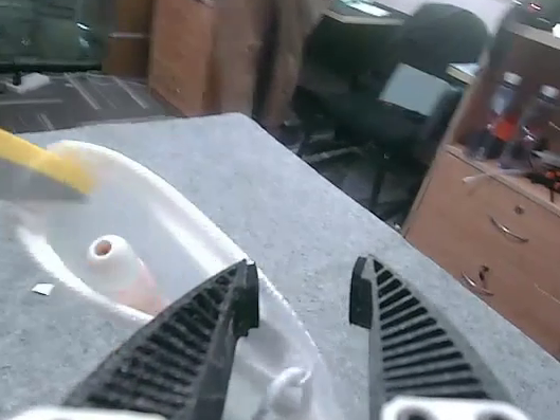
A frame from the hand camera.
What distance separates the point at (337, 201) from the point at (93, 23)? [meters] Roughly 1.908 meters
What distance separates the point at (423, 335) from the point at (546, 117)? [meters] Roughly 1.233 meters
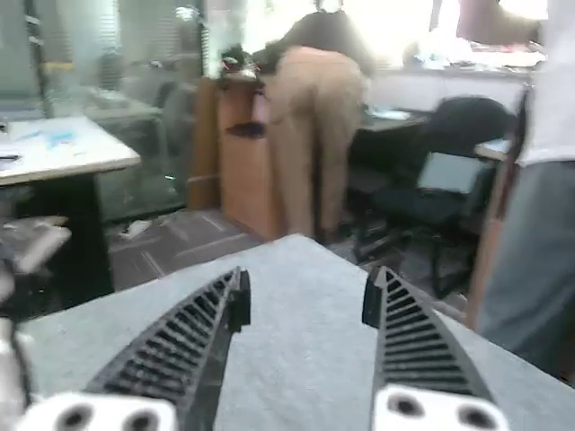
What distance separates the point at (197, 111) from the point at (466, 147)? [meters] Roughly 1.359 meters
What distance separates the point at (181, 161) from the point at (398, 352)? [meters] Roughly 2.284 meters
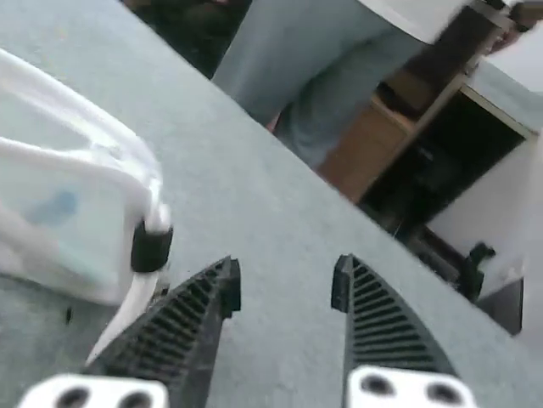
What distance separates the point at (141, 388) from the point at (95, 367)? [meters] Roughly 0.013 meters
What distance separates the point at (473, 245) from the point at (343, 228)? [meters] Roughly 1.210 meters
